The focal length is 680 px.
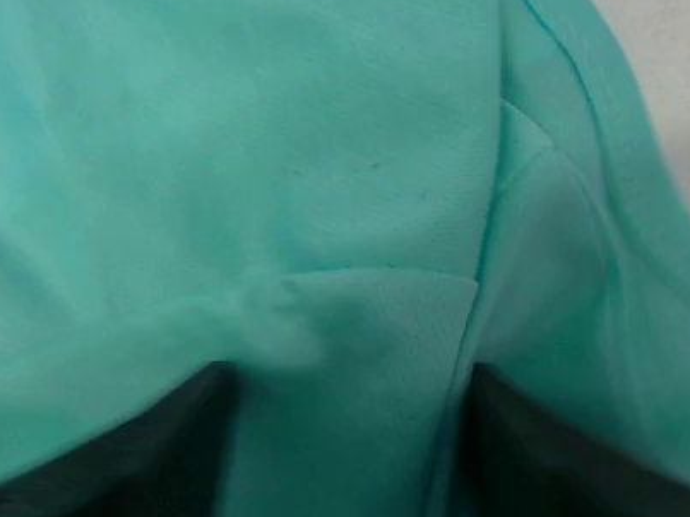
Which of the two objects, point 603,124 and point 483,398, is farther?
point 603,124

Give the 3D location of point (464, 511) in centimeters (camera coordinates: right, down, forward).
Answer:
(2.6, 5.4, 14.2)

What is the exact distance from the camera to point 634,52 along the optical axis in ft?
0.505

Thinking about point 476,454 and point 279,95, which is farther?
point 279,95

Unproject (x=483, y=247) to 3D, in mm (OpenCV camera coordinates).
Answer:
(30, -2, 144)

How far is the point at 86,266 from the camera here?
151mm

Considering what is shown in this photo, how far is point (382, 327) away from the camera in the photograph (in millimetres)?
139

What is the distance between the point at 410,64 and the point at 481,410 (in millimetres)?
76

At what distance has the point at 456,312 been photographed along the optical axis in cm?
14.0

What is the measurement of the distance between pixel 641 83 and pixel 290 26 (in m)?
0.080

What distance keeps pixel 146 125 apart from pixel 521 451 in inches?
4.29

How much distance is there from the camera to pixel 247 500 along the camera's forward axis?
144 mm

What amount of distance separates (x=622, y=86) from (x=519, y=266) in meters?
0.048

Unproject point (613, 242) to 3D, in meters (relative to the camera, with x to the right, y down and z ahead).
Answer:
(0.058, -0.003, 0.146)

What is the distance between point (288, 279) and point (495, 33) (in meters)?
0.071

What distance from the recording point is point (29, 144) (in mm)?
156

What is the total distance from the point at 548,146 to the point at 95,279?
0.341ft

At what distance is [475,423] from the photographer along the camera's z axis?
125mm

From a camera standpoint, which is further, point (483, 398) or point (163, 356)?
point (163, 356)

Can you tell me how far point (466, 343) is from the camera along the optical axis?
141 mm

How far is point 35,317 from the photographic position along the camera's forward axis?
15.0 cm
